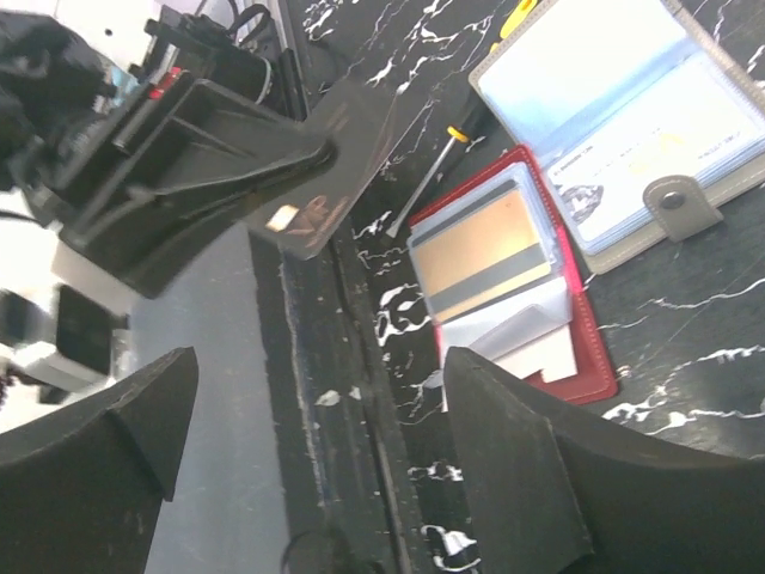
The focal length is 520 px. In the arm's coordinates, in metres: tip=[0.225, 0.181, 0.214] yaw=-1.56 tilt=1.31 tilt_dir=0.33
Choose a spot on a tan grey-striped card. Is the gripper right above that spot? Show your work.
Tan grey-striped card: pixel (481, 245)
Going straight down, the gripper lands at: (591, 390)
Error right in the image ≈ -0.049 m
Error up in the image ≈ 0.093 m
Image right, in the arm's axes = (cos(yaw), sin(yaw)) = (cos(-1.56), sin(-1.56)) = (0.011, -1.000)
Image up, in the arm's axes = (-sin(yaw), cos(yaw)) = (1.000, 0.011)
Move = error right × image right + error up × image up = -0.049 × (0.011, -1.000) + 0.093 × (1.000, 0.011) = (0.092, 0.050) m
New position = tip + move = (0.225, 0.181) + (0.092, 0.050) = (0.317, 0.231) m
Length of the move = √(0.092² + 0.050²) = 0.105 m
Lined up (within 0.02 m)? 0.105 ≥ 0.02, so no
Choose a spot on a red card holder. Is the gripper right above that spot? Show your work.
Red card holder: pixel (519, 293)
Going straight down, the gripper lands at: (591, 390)
Error right in the image ≈ -0.031 m
Error up in the image ≈ 0.058 m
Image right, in the arm's axes = (cos(yaw), sin(yaw)) = (cos(-1.56), sin(-1.56)) = (0.011, -1.000)
Image up, in the arm's axes = (-sin(yaw), cos(yaw)) = (1.000, 0.011)
Move = error right × image right + error up × image up = -0.031 × (0.011, -1.000) + 0.058 × (1.000, 0.011) = (0.058, 0.032) m
New position = tip + move = (0.225, 0.181) + (0.058, 0.032) = (0.283, 0.213) m
Length of the move = √(0.058² + 0.032²) = 0.066 m
Lined up (within 0.02 m)? 0.066 ≥ 0.02, so no
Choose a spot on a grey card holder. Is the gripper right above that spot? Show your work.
Grey card holder: pixel (656, 114)
Going straight down, the gripper lands at: (591, 390)
Error right in the image ≈ 0.056 m
Error up in the image ≈ 0.133 m
Image right, in the arm's axes = (cos(yaw), sin(yaw)) = (cos(-1.56), sin(-1.56)) = (0.011, -1.000)
Image up, in the arm's axes = (-sin(yaw), cos(yaw)) = (1.000, 0.011)
Move = error right × image right + error up × image up = 0.056 × (0.011, -1.000) + 0.133 × (1.000, 0.011) = (0.134, -0.055) m
New position = tip + move = (0.225, 0.181) + (0.134, -0.055) = (0.359, 0.126) m
Length of the move = √(0.134² + (-0.055)²) = 0.145 m
Lined up (within 0.02 m)? 0.145 ≥ 0.02, so no
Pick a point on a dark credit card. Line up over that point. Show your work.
Dark credit card: pixel (328, 179)
Going straight down, the gripper lands at: (591, 390)
Error right in the image ≈ -0.031 m
Error up in the image ≈ 0.082 m
Image right, in the arm's axes = (cos(yaw), sin(yaw)) = (cos(-1.56), sin(-1.56)) = (0.011, -1.000)
Image up, in the arm's axes = (-sin(yaw), cos(yaw)) = (1.000, 0.011)
Move = error right × image right + error up × image up = -0.031 × (0.011, -1.000) + 0.082 × (1.000, 0.011) = (0.082, 0.032) m
New position = tip + move = (0.225, 0.181) + (0.082, 0.032) = (0.307, 0.213) m
Length of the move = √(0.082² + 0.032²) = 0.088 m
Lined up to begin with (within 0.02 m)? 0.088 ≥ 0.02, so no
